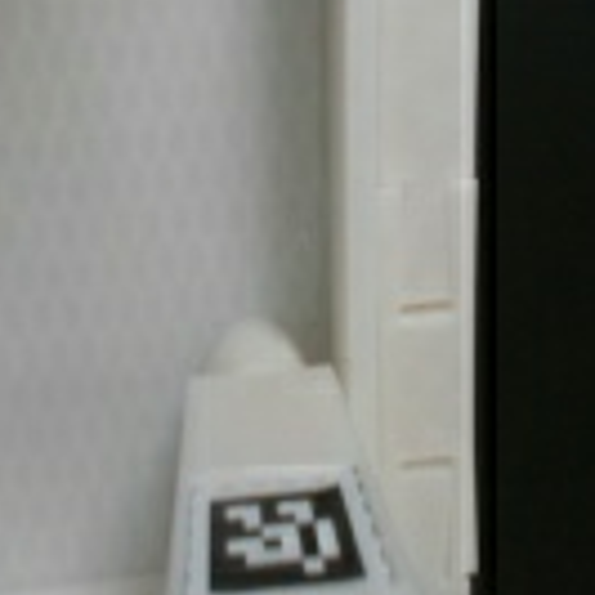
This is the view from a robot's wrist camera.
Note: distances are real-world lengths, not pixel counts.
Input: how far between the point at (583,252) and the point at (570,42)
Answer in a sentence.
Output: The distance is about 0.030 m.
Input: How far does the point at (73,427) lie from the point of view of this shot? Tell me briefly.
Output: Roughly 0.175 m.
Input: The point at (489,60) is how far from the camera? Tell me briefly.
Output: 0.179 m.
Input: dist the point at (105,248) to the point at (252,96)? Tell me briefly.
Output: About 0.042 m apart.
Input: How much distance separates the camera from the point at (252,96)? Answer in a sentence.
Output: The camera is 0.171 m from the point at (252,96).
Input: How far apart, point to point, are the point at (489,60) and the point at (73,427)? Answer in a sentence.
Output: I get 0.116 m.
